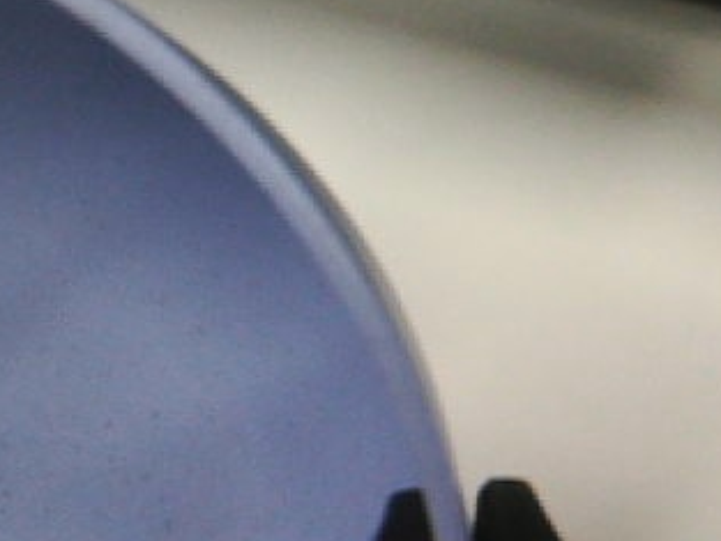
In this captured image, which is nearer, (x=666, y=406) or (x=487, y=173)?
(x=487, y=173)

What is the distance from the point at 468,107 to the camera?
27.6 cm

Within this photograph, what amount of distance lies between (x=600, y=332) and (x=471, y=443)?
0.06 metres

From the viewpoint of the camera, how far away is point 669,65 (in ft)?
0.84

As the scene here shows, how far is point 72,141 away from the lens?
5.22 inches

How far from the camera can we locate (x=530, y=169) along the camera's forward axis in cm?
27.9

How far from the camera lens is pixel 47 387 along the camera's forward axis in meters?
0.15

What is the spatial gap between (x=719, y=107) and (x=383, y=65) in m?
0.08

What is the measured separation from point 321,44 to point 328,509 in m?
0.17

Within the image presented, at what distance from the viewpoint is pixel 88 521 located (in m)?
0.15

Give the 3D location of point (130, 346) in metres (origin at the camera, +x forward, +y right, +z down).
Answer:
(0.141, -0.028, 0.009)

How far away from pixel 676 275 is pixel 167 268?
0.589 ft

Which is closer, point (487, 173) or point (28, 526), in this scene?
point (28, 526)

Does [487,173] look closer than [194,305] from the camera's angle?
No

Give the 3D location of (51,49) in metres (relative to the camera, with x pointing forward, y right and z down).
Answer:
(0.126, -0.033, -0.024)

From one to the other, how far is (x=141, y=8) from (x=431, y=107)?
0.08m

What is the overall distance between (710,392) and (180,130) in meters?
0.21

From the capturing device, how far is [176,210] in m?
0.13

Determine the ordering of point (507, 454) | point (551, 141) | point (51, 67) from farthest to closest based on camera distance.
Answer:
1. point (507, 454)
2. point (551, 141)
3. point (51, 67)

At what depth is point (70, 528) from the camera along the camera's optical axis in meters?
0.15

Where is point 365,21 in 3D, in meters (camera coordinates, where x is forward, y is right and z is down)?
(0.272, 0.001, -0.060)

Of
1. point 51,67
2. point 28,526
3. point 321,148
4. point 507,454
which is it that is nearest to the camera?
point 51,67

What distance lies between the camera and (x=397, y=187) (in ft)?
0.96
